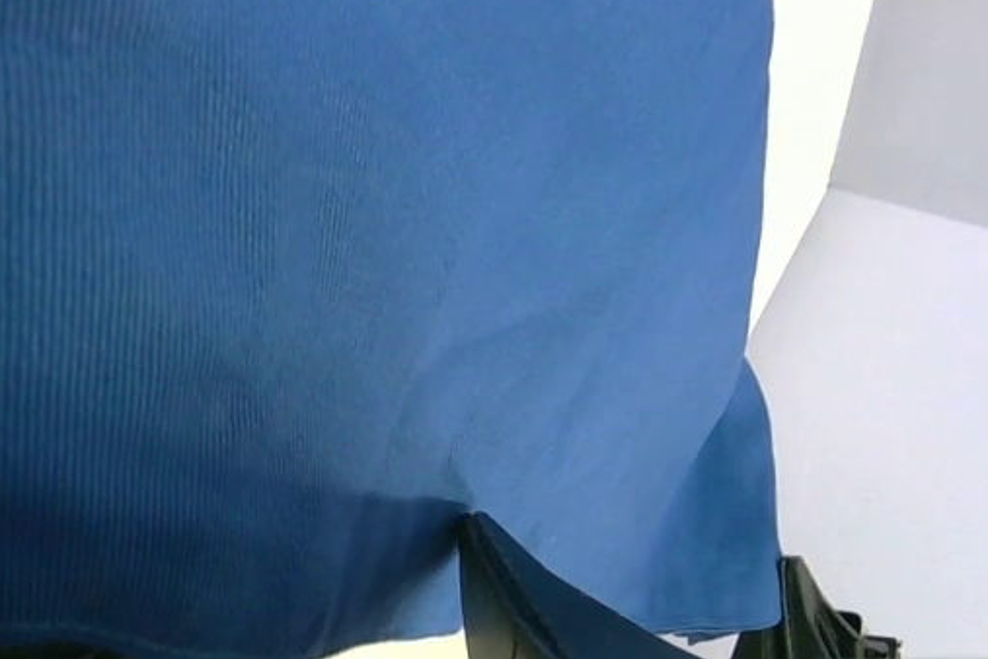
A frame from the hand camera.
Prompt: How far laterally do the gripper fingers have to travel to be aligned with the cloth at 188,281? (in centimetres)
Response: Around 1.6 centimetres left.

